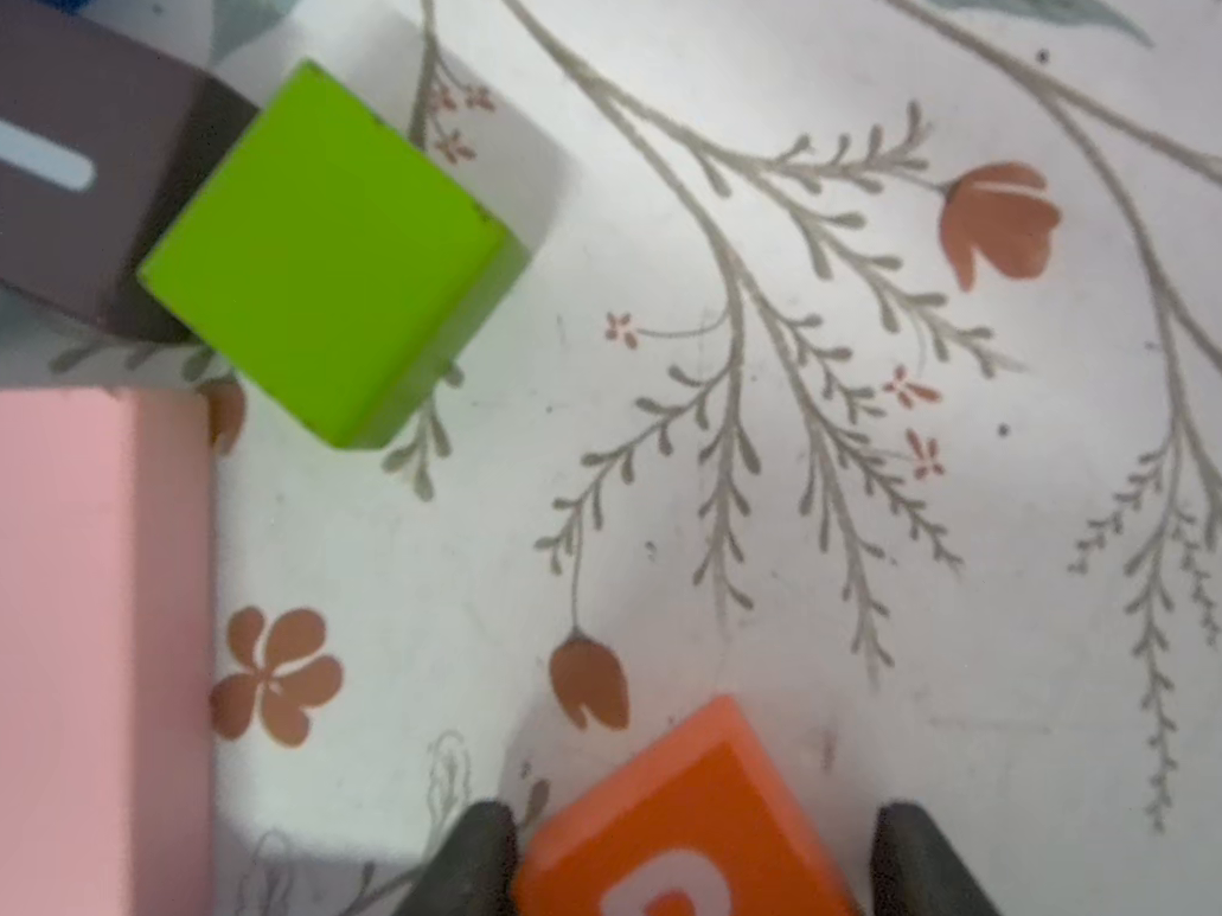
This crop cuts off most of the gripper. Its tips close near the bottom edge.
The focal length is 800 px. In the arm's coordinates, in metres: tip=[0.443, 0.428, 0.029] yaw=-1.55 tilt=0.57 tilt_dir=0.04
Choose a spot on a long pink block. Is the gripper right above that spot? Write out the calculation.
Long pink block: at (37, 764)
Going straight down, the gripper lands at: (698, 861)
Gap right in the image ~ -0.071 m
Gap up in the image ~ 0.012 m
Image right, in the arm's axes = (cos(yaw), sin(yaw)) = (cos(-1.55), sin(-1.55)) = (0.021, -1.000)
Image up, in the arm's axes = (-sin(yaw), cos(yaw)) = (1.000, 0.021)
Move = gap right * image right + gap up * image up = -0.071 * (0.021, -1.000) + 0.012 * (1.000, 0.021) = (0.011, 0.071) m
Target = tip + move = (0.443, 0.428) + (0.011, 0.071) = (0.454, 0.499) m
Distance to move = sqrt(0.011**2 + 0.071**2) = 0.072 m
Lined up (within 0.02 m)? 0.072 >= 0.02, so no
